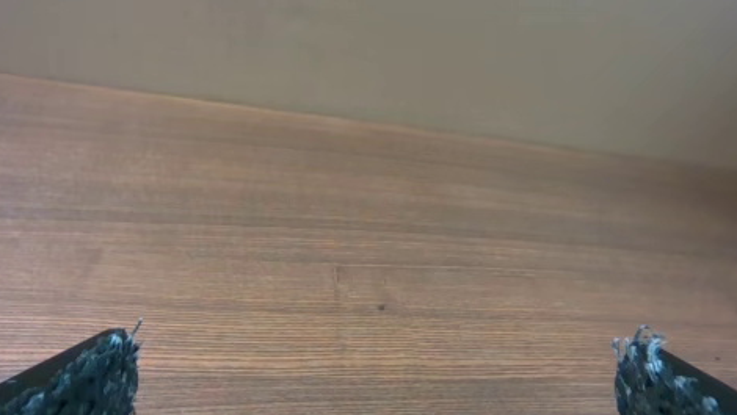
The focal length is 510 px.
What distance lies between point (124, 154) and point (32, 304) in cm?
19.2

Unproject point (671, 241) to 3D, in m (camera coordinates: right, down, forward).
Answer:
(0.326, 0.037, 0.535)

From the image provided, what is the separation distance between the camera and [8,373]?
0.267 m

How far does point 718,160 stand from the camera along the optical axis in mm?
769

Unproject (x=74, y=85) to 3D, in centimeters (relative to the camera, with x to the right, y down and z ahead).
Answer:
(-32.2, -13.5, 56.0)

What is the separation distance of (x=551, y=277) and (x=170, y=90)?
1.515 ft

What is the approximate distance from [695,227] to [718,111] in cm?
25.6

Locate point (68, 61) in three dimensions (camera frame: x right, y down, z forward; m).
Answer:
(-0.329, -0.160, 0.558)

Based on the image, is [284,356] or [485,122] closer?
[284,356]

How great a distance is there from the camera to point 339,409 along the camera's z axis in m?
0.288

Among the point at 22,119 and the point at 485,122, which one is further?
the point at 485,122

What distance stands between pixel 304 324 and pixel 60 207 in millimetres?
208

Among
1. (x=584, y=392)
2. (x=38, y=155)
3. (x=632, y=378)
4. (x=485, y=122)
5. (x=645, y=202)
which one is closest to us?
(x=632, y=378)

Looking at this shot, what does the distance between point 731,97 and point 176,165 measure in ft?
2.468

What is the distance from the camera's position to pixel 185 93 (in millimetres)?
596

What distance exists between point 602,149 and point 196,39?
566 mm

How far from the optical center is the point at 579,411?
0.321 metres

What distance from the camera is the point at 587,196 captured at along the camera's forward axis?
0.584m

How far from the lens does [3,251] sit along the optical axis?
1.104 ft

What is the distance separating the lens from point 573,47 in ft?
2.073

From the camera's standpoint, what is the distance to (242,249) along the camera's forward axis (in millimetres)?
385

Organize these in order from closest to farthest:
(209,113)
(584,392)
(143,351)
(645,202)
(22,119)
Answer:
(143,351), (584,392), (22,119), (209,113), (645,202)

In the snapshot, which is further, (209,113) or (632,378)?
(209,113)
